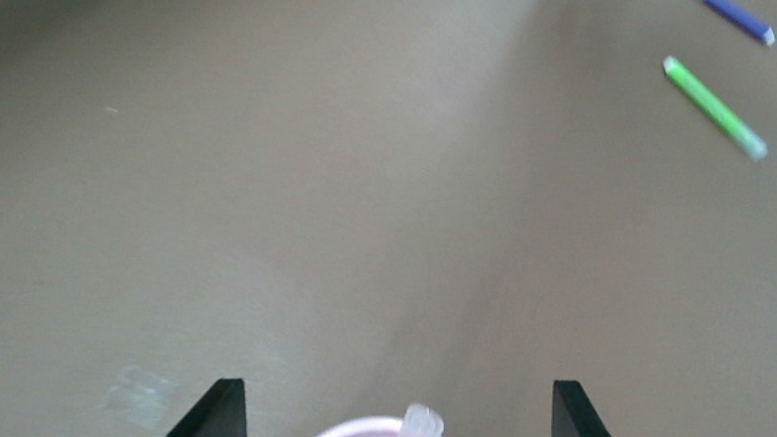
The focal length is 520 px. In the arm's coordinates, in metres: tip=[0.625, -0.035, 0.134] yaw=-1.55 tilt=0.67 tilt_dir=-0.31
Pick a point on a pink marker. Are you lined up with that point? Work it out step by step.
Pink marker: at (420, 436)
Going straight down, the gripper lands at: (377, 415)
Error right in the image ~ 0.017 m
Error up in the image ~ -0.008 m
Image right, in the arm's axes = (cos(yaw), sin(yaw)) = (cos(-1.55), sin(-1.55)) = (0.021, -1.000)
Image up, in the arm's axes = (-sin(yaw), cos(yaw)) = (1.000, 0.021)
Move = error right * image right + error up * image up = 0.017 * (0.021, -1.000) + (-0.008) * (1.000, 0.021) = (-0.008, -0.017) m
New position = tip + move = (0.625, -0.035) + (-0.008, -0.017) = (0.617, -0.052) m
Length of the move = sqrt((-0.008)**2 + (-0.017)**2) = 0.019 m
Lined up (within 0.02 m)? 0.019 < 0.02, so yes
